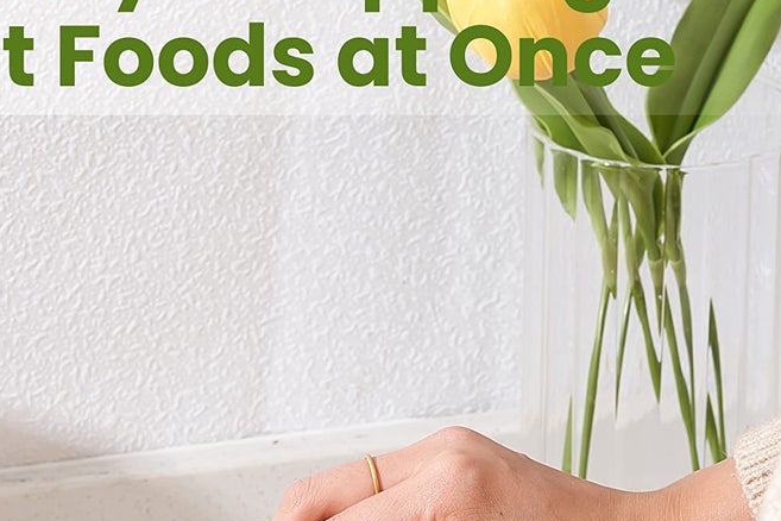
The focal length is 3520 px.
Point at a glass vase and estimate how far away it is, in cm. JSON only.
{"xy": [662, 294], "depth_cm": 150.1}
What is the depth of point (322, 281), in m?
1.629
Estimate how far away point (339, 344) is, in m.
1.646
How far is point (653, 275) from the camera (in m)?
1.513
